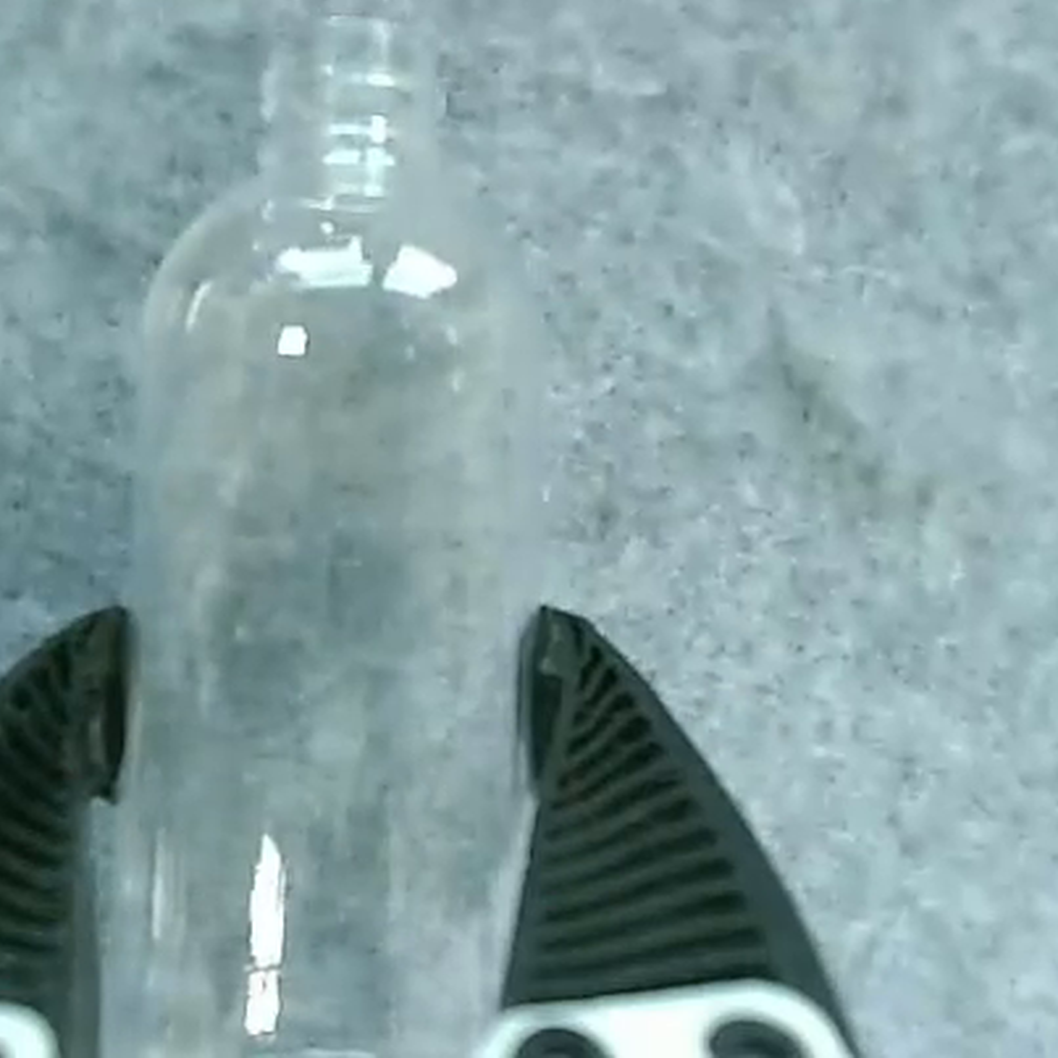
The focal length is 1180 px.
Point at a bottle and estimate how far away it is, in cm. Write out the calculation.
Pixel: (321, 815)
Edge pixels: (137, 531), (533, 556)
Size in pixels = √((533 - 137)² + (556 - 531)²) = 397 px
Actual size ≈ 4.6 cm
Distance from the camera = focal length × actual size / size in pixels = 1180 × 4.6 / 397 = 13.7 cm
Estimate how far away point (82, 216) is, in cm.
14.2
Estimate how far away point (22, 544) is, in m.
0.136
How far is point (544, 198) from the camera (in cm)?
15.1
